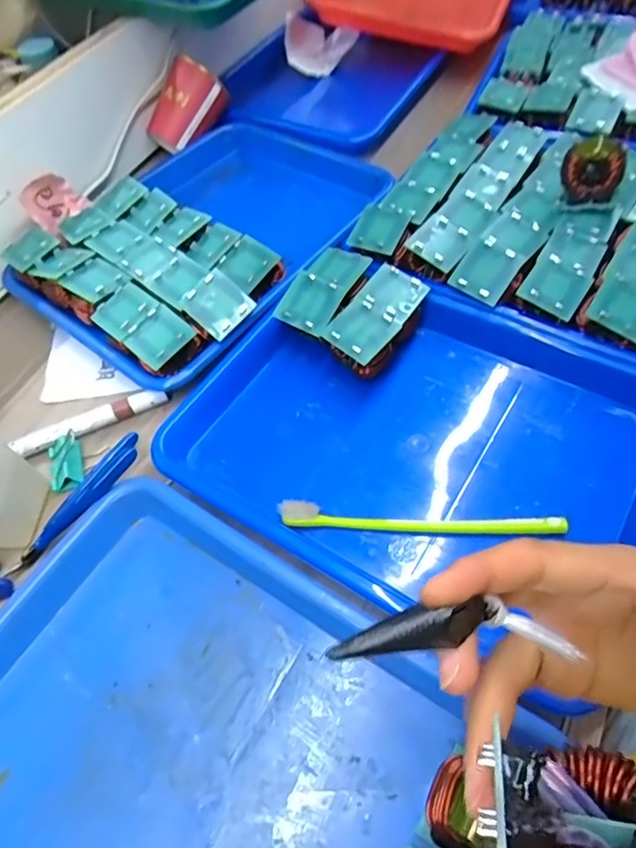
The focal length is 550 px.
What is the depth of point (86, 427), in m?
0.427
